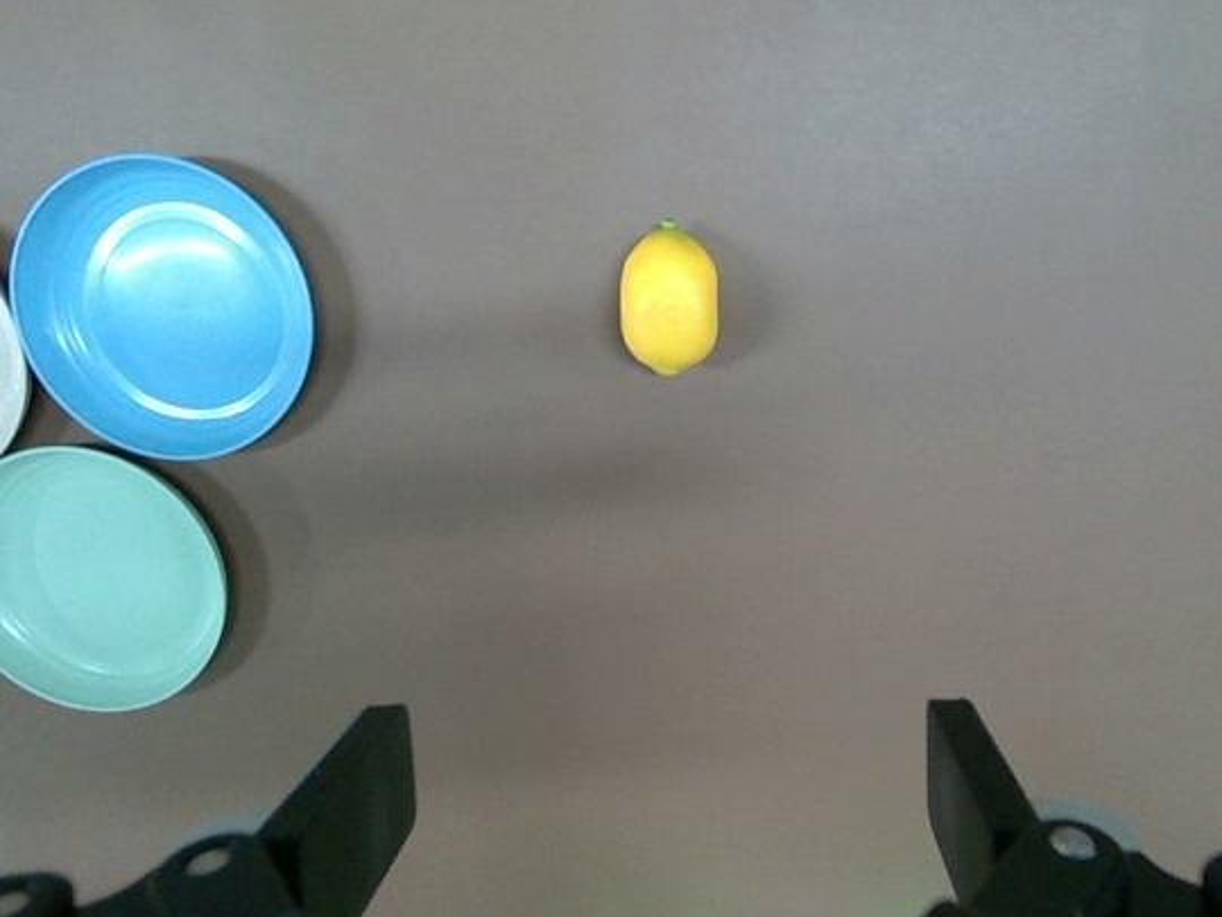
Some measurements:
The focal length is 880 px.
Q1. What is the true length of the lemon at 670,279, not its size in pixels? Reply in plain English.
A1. I'd guess 9.4 centimeters.

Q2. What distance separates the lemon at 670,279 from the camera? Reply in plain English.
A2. 51.1 centimeters or so.

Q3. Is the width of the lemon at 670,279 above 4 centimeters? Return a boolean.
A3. True

